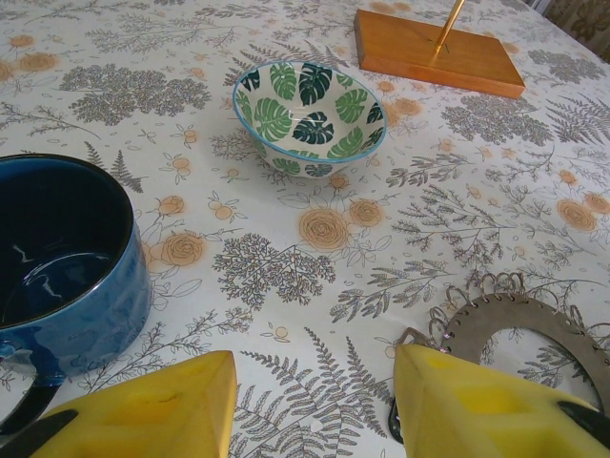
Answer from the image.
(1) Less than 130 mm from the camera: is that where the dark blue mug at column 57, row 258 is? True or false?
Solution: false
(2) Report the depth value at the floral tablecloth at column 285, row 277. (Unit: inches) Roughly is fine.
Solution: 10 in from the camera.
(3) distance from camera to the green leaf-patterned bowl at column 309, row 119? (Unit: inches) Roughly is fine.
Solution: It's about 14 in away.
